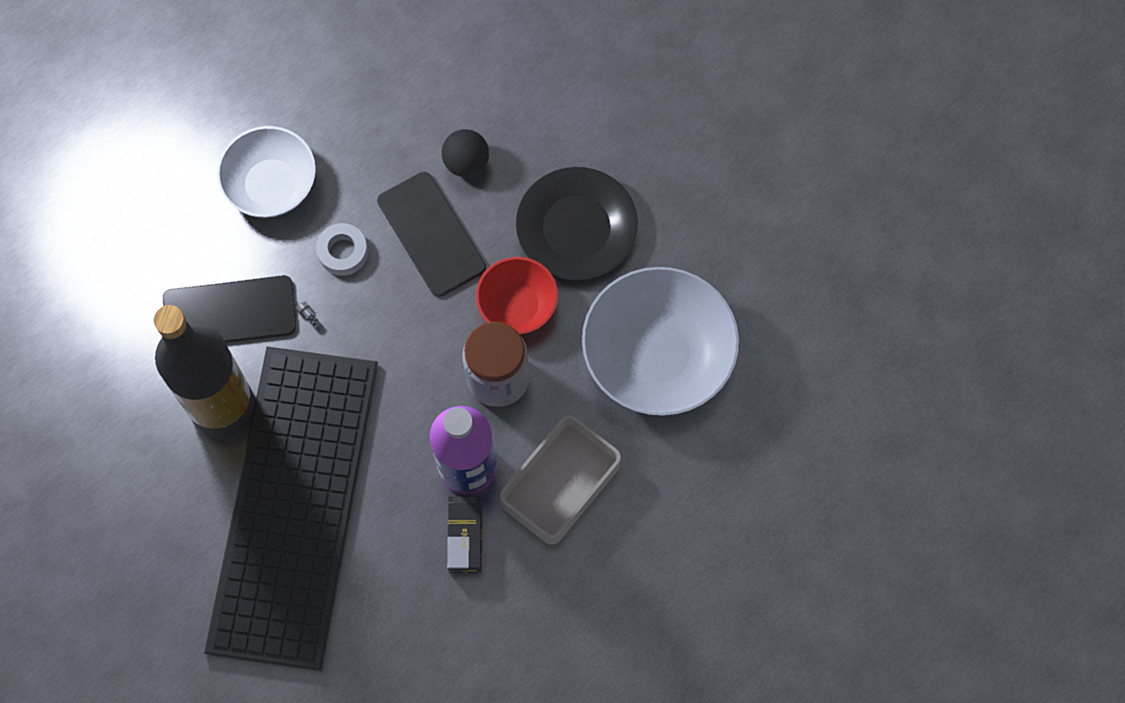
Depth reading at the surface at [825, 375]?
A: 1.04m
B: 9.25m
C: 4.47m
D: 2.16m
D

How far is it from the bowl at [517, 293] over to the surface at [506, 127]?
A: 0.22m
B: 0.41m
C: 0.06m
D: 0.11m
A

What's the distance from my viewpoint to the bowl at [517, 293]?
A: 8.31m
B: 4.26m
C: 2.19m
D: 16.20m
C

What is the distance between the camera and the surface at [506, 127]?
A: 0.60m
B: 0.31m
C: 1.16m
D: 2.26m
D

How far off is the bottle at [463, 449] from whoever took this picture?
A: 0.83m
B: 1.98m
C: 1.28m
B

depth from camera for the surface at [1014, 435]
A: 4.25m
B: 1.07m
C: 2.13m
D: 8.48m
C

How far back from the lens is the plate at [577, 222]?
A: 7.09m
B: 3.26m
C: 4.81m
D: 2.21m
D

